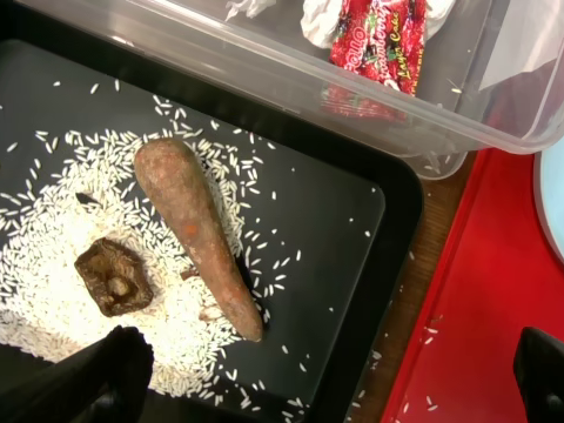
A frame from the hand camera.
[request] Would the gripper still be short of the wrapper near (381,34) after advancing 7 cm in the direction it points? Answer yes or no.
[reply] Yes.
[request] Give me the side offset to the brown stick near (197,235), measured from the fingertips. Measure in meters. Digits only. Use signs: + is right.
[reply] -0.071
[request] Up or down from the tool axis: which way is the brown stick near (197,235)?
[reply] down
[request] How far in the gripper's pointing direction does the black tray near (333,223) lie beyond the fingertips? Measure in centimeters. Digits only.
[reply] 14.1
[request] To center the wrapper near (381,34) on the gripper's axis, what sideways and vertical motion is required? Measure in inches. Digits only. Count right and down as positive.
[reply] 1.1, -2.7
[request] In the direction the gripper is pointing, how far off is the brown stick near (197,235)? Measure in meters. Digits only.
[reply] 0.107
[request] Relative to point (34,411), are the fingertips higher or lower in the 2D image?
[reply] Higher.
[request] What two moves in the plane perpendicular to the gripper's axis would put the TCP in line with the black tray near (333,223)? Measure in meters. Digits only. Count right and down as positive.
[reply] 0.001, 0.039
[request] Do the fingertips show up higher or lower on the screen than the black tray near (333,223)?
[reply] Lower.
